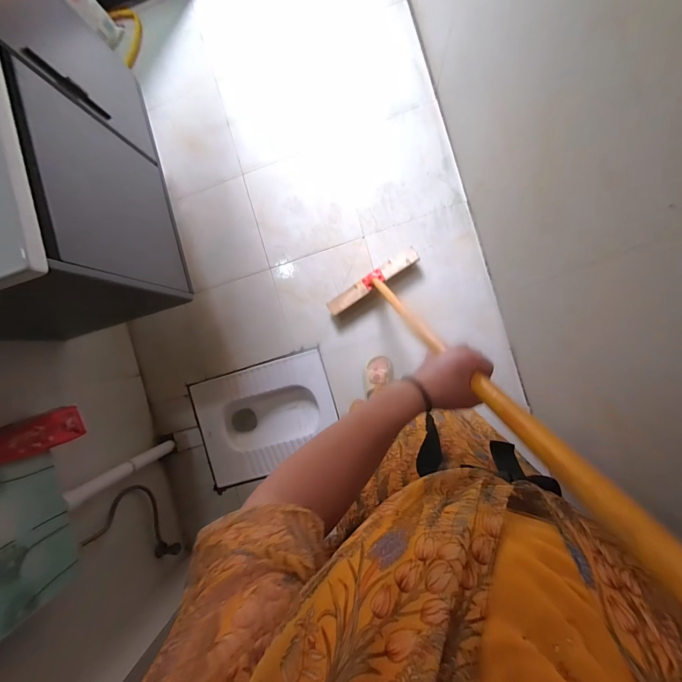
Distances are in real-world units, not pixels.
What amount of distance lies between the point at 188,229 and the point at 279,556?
1411mm

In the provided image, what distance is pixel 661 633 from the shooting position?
0.17 meters

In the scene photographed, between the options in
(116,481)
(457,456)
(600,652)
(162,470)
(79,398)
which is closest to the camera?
(600,652)

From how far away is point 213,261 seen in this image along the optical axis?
1.33m

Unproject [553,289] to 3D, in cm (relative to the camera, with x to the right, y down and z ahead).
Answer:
(56.1, -13.5, 87.0)

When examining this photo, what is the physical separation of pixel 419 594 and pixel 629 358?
28.54 inches

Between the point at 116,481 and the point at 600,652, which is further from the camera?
the point at 116,481

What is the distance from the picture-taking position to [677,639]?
6.79 inches

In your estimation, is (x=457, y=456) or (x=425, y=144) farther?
(x=425, y=144)

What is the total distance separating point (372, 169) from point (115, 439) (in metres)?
1.48

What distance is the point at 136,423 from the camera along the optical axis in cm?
140.6

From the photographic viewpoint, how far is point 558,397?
977 millimetres

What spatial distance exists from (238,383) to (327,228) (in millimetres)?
724

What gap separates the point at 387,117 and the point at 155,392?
4.772 ft

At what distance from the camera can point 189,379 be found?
1385 mm

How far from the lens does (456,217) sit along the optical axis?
1.22 meters

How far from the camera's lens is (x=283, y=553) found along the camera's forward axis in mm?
234

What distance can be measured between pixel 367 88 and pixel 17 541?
176.2cm

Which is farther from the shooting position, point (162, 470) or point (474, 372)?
point (162, 470)

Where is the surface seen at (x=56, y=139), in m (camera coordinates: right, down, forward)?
(-0.599, -0.423, 0.693)

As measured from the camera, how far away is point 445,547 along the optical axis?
209 millimetres

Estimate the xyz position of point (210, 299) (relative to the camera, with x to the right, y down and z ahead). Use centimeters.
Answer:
(-52.2, -16.4, 131.5)

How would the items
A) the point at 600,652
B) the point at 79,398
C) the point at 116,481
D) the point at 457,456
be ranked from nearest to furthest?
the point at 600,652 → the point at 457,456 → the point at 116,481 → the point at 79,398
